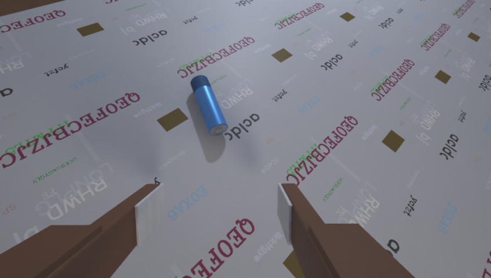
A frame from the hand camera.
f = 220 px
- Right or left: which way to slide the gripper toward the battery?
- Left
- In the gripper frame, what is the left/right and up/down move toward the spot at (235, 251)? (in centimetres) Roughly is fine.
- 1cm to the right and 5cm down
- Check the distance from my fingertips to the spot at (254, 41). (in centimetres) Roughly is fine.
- 25cm
